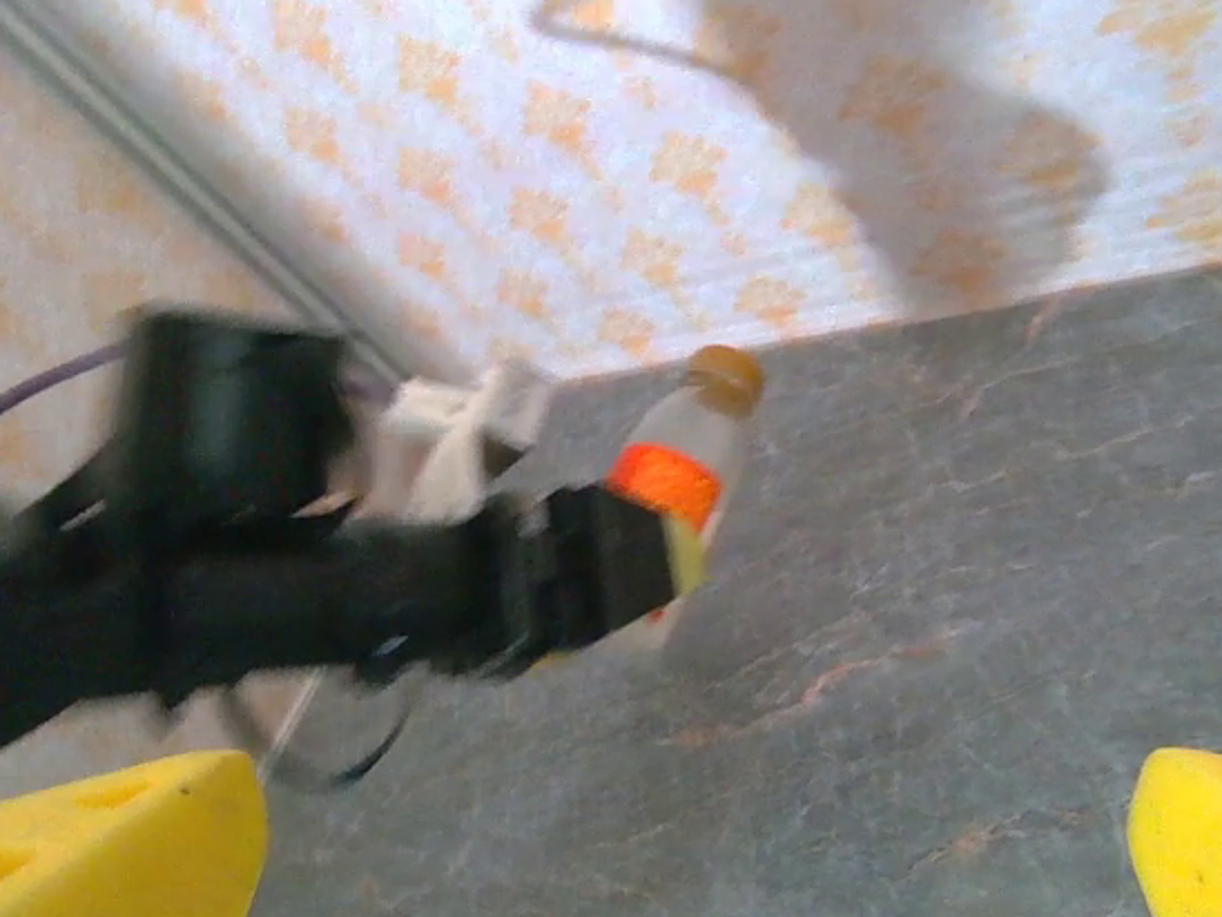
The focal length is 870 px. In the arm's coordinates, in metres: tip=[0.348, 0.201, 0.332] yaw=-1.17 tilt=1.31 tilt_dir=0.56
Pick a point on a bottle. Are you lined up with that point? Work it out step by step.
Bottle: pixel (681, 458)
Where the gripper would land if it went straight down: below the picture
Offset right in the picture ~ -0.101 m
Offset up in the picture ~ 0.249 m
Picture right, in the arm's axes = (cos(yaw), sin(yaw)) = (cos(-1.17), sin(-1.17)) = (0.390, -0.921)
Picture up, in the arm's axes = (-sin(yaw), cos(yaw)) = (0.921, 0.390)
Move = offset right * picture right + offset up * picture up = -0.101 * (0.390, -0.921) + 0.249 * (0.921, 0.390) = (0.190, 0.190) m
New position = tip + move = (0.348, 0.201) + (0.190, 0.190) = (0.538, 0.391) m
Distance to move = sqrt(0.190**2 + 0.190**2) = 0.269 m
Lined up (within 0.02 m)? 0.269 >= 0.02, so no
